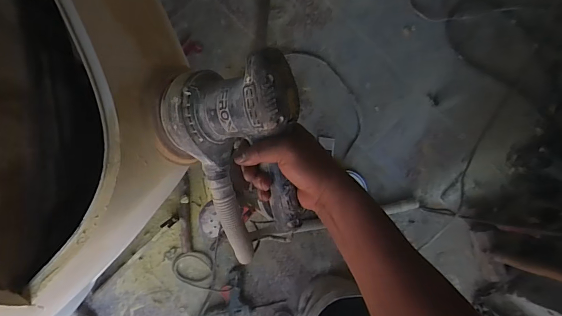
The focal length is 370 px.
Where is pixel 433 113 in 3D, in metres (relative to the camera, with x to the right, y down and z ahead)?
(0.519, -0.154, 1.325)

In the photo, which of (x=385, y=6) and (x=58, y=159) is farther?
(x=385, y=6)

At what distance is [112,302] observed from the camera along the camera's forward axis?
1148mm

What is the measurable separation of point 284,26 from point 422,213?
0.818 meters

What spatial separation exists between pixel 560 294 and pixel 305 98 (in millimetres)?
888

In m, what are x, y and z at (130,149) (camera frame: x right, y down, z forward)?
(-0.183, -0.010, 0.426)

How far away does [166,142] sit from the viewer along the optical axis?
474mm

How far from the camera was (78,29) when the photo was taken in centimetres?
40.8

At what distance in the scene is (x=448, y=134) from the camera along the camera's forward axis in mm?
1327

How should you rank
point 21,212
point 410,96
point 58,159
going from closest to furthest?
point 21,212 < point 58,159 < point 410,96

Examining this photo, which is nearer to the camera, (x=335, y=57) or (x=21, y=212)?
(x=21, y=212)

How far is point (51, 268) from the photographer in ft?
1.310

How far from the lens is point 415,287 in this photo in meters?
0.400

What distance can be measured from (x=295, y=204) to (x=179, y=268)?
34.06 inches

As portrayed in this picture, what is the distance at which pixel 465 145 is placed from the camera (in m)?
1.339

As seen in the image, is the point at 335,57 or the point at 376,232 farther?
the point at 335,57

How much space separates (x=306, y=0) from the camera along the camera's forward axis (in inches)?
52.47

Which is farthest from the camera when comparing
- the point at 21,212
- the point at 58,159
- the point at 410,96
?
the point at 410,96

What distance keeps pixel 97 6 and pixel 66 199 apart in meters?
0.262

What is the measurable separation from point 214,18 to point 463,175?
1018 millimetres

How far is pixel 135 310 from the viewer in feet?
3.821

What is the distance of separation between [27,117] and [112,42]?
0.144m

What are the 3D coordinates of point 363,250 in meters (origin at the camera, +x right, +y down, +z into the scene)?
(0.088, 0.101, 0.412)
